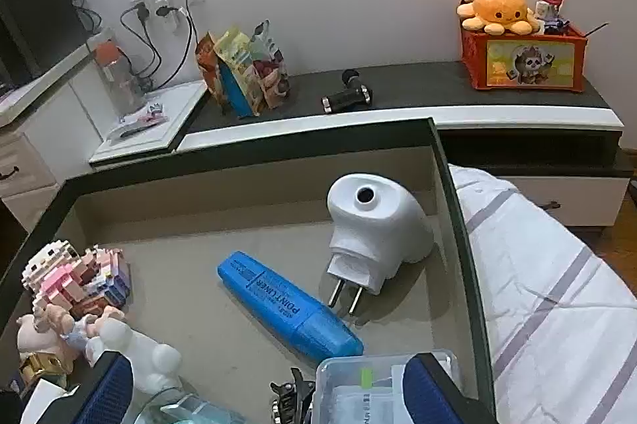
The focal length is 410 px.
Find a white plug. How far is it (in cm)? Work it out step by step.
Pixel: (373, 229)
Opposite edges: (380, 176), (380, 289)
Size in pixels = 289 - 176 = 113 px
True size ≈ 5.6 cm
Distance = focal length × true size / size in pixels = 410 × 5.6 / 113 = 20.3 cm
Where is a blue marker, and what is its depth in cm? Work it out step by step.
Pixel: (287, 304)
Opposite edges: (270, 332), (305, 292)
Size in pixels = √((305 - 270)² + (332 - 292)²) = 53 px
True size ≈ 2.8 cm
Distance = focal length × true size / size in pixels = 410 × 2.8 / 53 = 21.7 cm
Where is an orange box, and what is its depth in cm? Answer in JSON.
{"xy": [525, 57], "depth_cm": 77.4}
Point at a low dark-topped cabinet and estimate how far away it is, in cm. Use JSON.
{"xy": [469, 94], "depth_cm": 88.1}
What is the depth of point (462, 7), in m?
0.808
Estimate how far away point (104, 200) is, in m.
0.311
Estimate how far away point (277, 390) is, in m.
0.182
